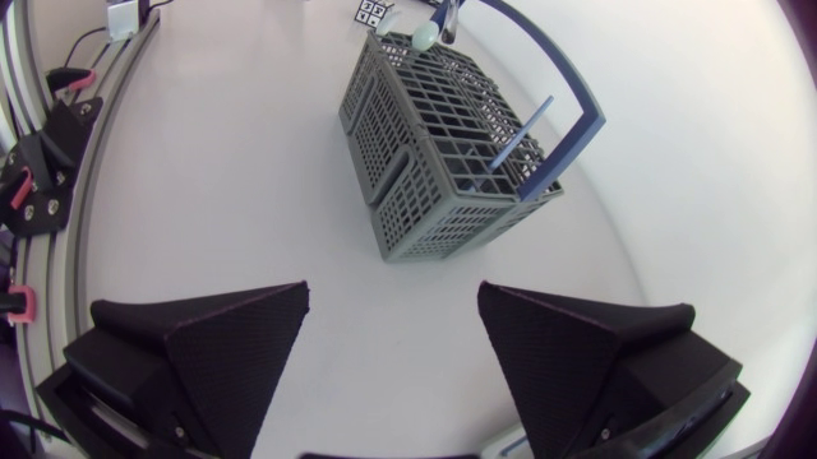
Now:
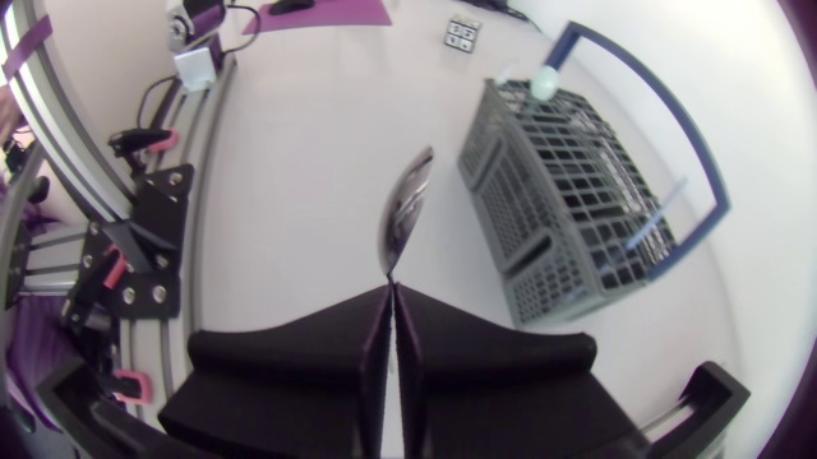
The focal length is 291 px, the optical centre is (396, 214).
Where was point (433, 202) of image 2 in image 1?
[309, 141]
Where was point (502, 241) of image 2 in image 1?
[370, 173]
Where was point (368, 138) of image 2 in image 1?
[259, 87]
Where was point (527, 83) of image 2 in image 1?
[410, 36]
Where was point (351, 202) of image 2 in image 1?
[233, 137]
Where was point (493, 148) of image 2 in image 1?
[367, 88]
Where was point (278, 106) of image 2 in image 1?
[187, 58]
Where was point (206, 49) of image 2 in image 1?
[136, 2]
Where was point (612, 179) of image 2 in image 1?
[482, 114]
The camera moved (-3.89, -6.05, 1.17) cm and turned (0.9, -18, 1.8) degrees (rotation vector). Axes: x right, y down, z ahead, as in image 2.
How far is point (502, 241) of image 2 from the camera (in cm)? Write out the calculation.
Same point in image 1: (370, 173)
Lens distortion: small
Corrected for the turn = (370, 173) rotated by (-0.9, 18, -1.8) degrees = (461, 176)
Disparity in y = 176 − 241 = -65 px
Pixels from centre = 176 − 214 = -38 px
Depth = (focal length × move down − pixels from centre × move ahead) ÷ disparity = (291 × (-6.05) − (-38) × 1.17) ÷ (-65) = (-1760.55 − (-44.46)) ÷ (-65) = -1716.09 ÷ (-65) = 26.4 cm
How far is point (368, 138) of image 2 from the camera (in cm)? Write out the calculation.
Same point in image 1: (259, 87)
Lens distortion: too large to triangulate
Estimated depth ≈ 34.9 cm
